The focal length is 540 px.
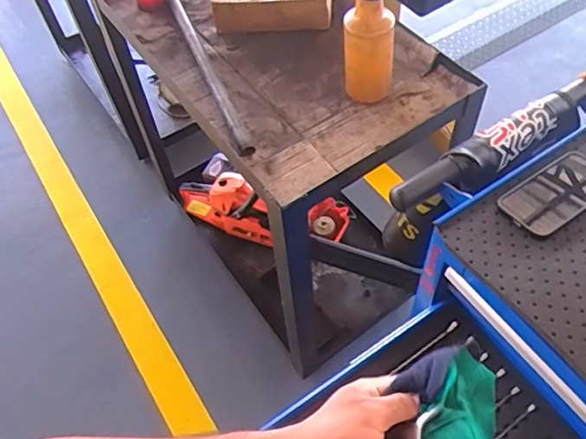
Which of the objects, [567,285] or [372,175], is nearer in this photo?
[567,285]

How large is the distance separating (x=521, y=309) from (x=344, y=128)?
506mm

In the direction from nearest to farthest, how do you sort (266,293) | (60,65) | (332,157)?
1. (332,157)
2. (266,293)
3. (60,65)

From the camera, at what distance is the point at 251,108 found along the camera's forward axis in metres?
1.02

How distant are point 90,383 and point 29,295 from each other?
387mm

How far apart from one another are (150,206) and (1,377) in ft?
2.29

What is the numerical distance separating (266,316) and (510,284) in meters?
1.16

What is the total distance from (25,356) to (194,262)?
59.2 centimetres

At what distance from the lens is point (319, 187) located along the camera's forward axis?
867 millimetres

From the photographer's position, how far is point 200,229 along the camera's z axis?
72.87 inches

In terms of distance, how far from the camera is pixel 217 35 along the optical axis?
3.836 feet

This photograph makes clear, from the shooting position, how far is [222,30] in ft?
3.84

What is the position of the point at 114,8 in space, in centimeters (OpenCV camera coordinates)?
(-40.5, -48.0, 122.7)

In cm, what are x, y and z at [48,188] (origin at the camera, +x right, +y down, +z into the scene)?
(-91.8, -11.8, 207.8)

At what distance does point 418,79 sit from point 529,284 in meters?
0.56

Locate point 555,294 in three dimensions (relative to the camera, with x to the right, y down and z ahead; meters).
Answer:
(0.284, 0.081, 0.582)

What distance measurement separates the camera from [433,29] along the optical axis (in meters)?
2.23

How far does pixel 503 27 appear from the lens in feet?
7.72

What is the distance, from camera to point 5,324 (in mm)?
1824

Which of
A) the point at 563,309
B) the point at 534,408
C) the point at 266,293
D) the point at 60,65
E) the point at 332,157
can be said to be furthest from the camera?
the point at 60,65

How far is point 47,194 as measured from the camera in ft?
6.78

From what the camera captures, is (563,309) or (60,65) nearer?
(563,309)

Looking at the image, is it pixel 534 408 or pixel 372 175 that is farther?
pixel 372 175
